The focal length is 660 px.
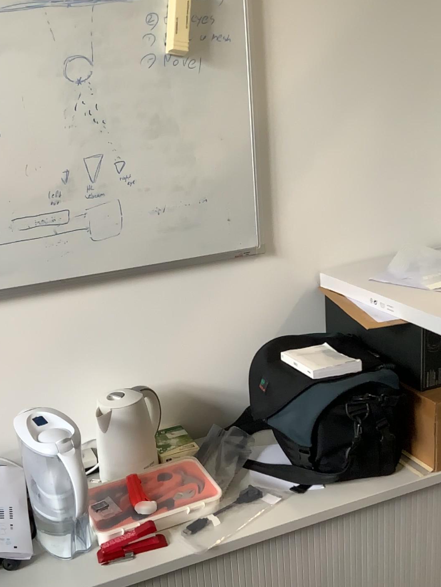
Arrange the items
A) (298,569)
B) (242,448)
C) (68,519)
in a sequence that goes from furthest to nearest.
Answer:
(242,448) > (298,569) > (68,519)

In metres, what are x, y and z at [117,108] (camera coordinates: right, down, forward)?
(-0.22, -0.40, 1.45)

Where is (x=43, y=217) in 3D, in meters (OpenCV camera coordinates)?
(-0.39, -0.17, 1.44)

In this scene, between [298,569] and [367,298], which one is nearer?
[298,569]

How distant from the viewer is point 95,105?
1433 mm

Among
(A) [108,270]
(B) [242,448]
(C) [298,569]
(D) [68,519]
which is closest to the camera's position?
(D) [68,519]

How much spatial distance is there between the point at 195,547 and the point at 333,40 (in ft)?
4.01

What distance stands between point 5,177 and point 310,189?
76 cm

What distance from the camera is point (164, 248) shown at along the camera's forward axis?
5.17ft

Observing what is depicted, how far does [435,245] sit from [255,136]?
66 cm

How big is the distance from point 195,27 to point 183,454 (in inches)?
38.5

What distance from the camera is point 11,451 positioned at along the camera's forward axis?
5.04 ft

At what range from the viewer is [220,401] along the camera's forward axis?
1.76 metres

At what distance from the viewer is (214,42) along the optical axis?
151cm

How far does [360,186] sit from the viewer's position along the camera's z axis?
1.78 metres

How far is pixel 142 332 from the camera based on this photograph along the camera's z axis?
162 centimetres

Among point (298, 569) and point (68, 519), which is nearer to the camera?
point (68, 519)

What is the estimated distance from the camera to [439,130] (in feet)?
6.03

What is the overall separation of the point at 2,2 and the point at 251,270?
0.82 meters

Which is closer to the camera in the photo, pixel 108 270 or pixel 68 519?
pixel 68 519

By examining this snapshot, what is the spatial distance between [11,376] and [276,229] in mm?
737

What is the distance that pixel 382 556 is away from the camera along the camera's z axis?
1520 mm

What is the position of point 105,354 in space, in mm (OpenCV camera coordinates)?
(-278, 148, 1595)
